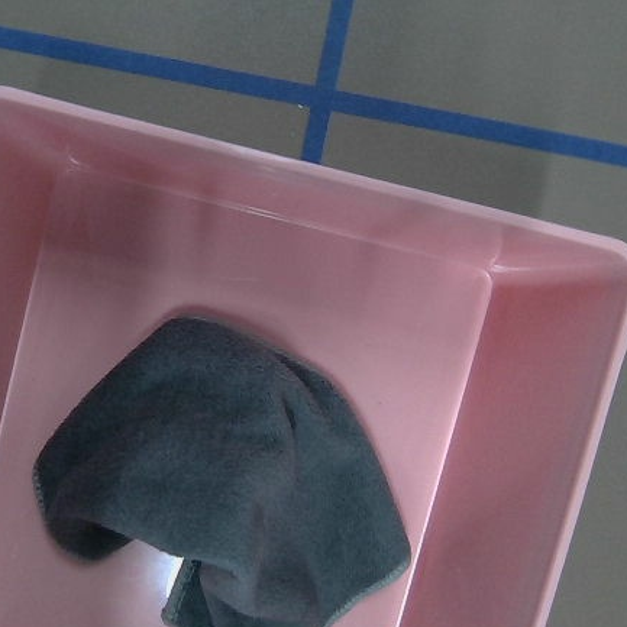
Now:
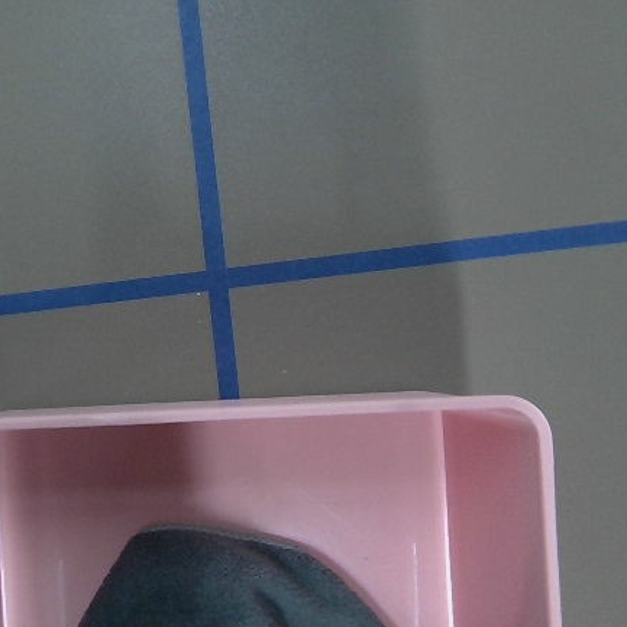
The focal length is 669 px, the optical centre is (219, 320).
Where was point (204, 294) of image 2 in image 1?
[306, 109]
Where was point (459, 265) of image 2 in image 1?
[552, 156]
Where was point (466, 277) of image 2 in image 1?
[555, 170]
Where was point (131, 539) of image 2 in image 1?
[169, 321]
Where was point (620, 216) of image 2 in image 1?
out of view
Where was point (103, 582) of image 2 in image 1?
[129, 355]
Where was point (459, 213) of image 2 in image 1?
[567, 106]
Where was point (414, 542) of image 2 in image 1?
[428, 398]
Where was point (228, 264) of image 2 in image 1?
[337, 86]
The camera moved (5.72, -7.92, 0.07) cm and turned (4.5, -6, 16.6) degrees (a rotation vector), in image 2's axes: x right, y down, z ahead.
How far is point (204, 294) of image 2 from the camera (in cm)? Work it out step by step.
Same point in image 1: (306, 109)
Lens distortion: small
With the camera's turn undone = (306, 109) rotated by (-4.5, 6, -16.6) degrees = (318, 136)
Disparity in y = 136 - 294 = -158 px
Pixels from centre = 136 - 320 = -184 px
Depth = (focal length × move down - pixels from centre × move ahead) / disparity = (669 × (-7.92) - (-184) × 0.07) / (-158) = (-5298.48 - (-12.88)) / (-158) = -5285.6 / (-158) = 33.5 cm
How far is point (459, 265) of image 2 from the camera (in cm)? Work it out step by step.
Same point in image 1: (552, 156)
Lens distortion: small
With the camera's turn undone = (552, 156) rotated by (-4.5, 6, -16.6) degrees = (578, 102)
Disparity in y = 102 - 265 = -163 px
Pixels from centre = 102 - 320 = -218 px
Depth = (focal length × move down - pixels from centre × move ahead) / disparity = (669 × (-7.92) - (-218) × 0.07) / (-163) = (-5298.48 - (-15.26)) / (-163) = -5283.22 / (-163) = 32.4 cm
